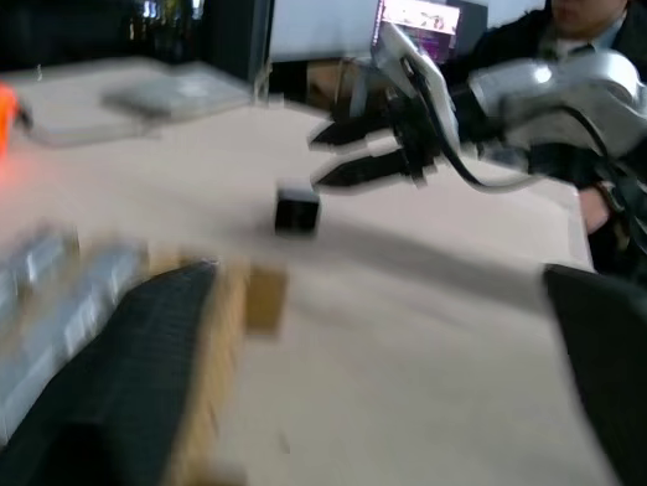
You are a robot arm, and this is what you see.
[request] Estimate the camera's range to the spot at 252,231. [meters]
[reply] 0.436
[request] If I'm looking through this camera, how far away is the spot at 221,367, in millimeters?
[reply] 257
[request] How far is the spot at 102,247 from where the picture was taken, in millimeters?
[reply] 291
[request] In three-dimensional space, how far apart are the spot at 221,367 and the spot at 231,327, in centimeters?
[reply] 2.5
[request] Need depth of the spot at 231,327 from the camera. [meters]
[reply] 0.275
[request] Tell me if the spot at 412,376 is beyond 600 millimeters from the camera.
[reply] nope
